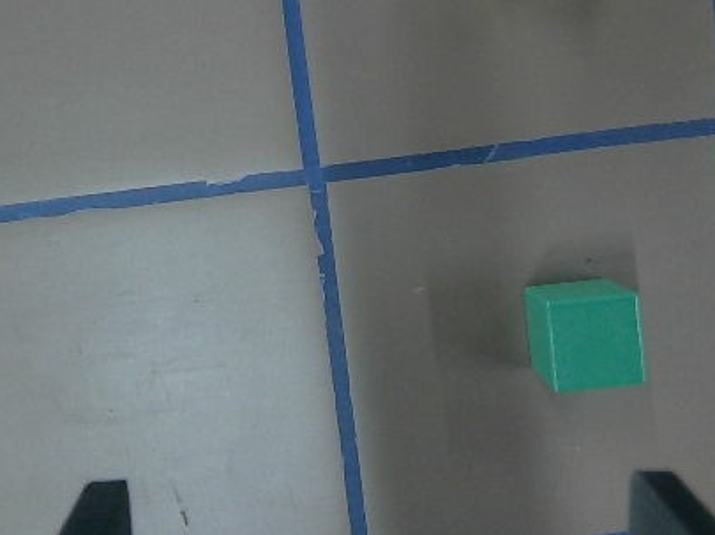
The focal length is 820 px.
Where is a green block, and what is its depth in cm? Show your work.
Location: (585, 331)
Endpoints: (531, 341), (639, 330)
Span in the image = √((639 − 531)² + (341 − 330)²) = 109 px
Real span ≈ 5.9 cm
Distance from the camera = focal length × real span ÷ span in the image = 820 × 5.9 ÷ 109 = 44.4 cm
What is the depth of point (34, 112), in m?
0.477
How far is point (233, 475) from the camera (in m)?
0.491
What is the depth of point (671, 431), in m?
0.485
